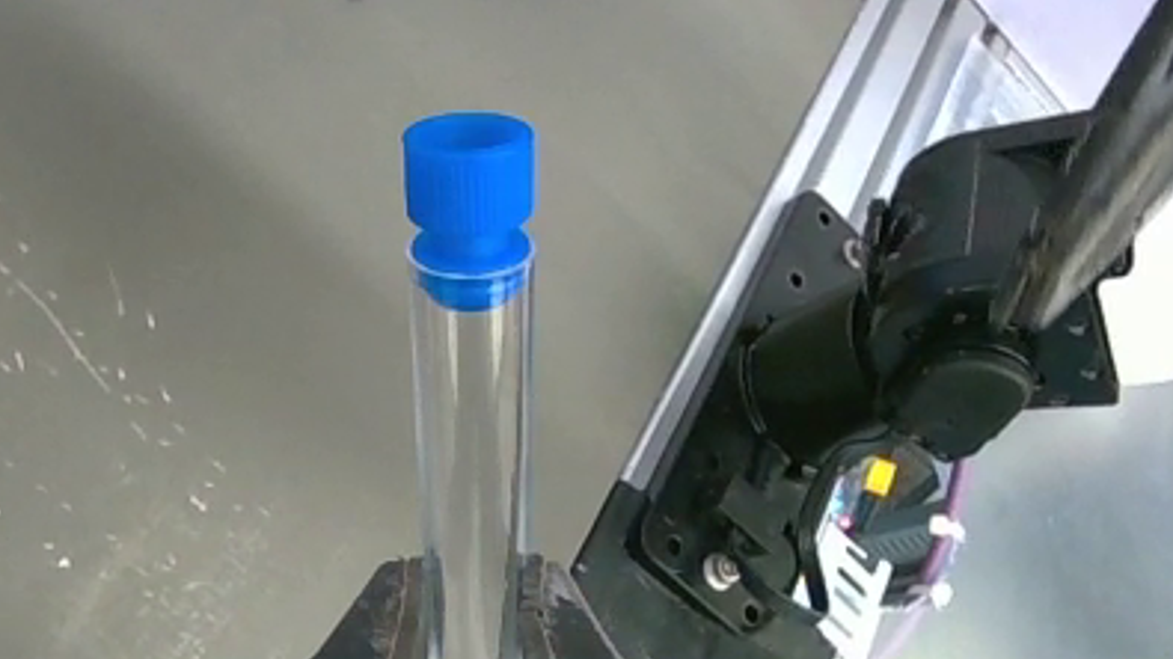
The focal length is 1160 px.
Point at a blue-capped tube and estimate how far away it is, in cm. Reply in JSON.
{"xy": [467, 161], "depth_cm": 10.4}
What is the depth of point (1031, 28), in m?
0.637
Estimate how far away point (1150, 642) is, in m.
0.561
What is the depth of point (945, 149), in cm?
36.5
